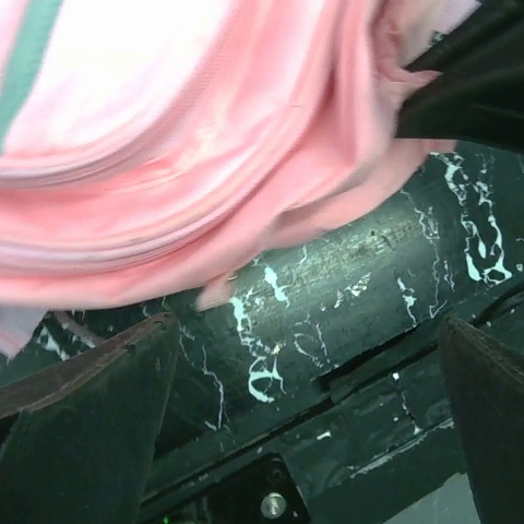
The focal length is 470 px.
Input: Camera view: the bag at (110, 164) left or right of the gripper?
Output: left
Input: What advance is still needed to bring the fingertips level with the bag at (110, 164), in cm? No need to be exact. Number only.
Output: 3
